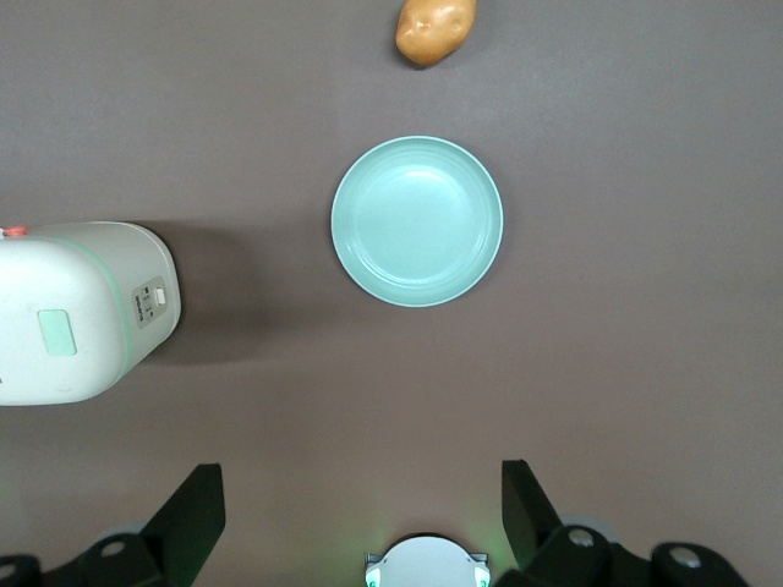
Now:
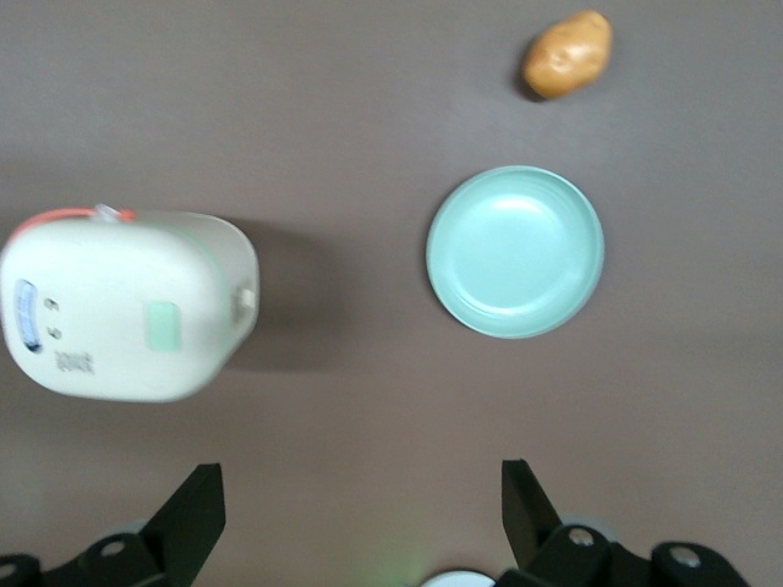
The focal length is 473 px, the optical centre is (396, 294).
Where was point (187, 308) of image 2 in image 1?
[78, 314]
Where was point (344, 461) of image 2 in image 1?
[291, 442]
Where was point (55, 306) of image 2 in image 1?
out of view
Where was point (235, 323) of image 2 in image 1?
[145, 322]
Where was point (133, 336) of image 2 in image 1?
[33, 345]
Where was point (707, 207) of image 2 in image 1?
[607, 153]
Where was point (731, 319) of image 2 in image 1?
[648, 264]
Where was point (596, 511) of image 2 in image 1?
[543, 466]
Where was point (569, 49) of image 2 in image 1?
[431, 12]
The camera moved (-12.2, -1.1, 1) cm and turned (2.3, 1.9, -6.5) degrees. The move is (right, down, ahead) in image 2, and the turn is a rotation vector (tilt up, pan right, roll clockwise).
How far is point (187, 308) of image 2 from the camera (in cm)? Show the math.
Match in image 1: (78, 314)
Lens distortion: small
Corrected for the turn = (78, 314) rotated by (-2.3, -1.9, 6.5) degrees = (53, 296)
Disparity in x = 53 - 187 = -134 px
Pixels from centre = 53 - 396 = -343 px
Depth = (focal length * move right - pixels from centre * move ahead) / disparity = (473 * (-12.2) - (-343) * 1) / (-134) = (-5770.6 - (-343)) / (-134) = -5427.6 / (-134) = 40.5 cm
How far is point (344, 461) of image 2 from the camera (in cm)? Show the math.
Match in image 1: (291, 442)
Lens distortion: small
Corrected for the turn = (291, 442) rotated by (-2.3, -1.9, 6.5) degrees = (255, 450)
Disparity in x = 255 - 344 = -89 px
Pixels from centre = 255 - 396 = -141 px
Depth = (focal length * move right - pixels from centre * move ahead) / disparity = (473 * (-12.2) - (-141) * 1) / (-89) = (-5770.6 - (-141)) / (-89) = -5629.6 / (-89) = 63.3 cm
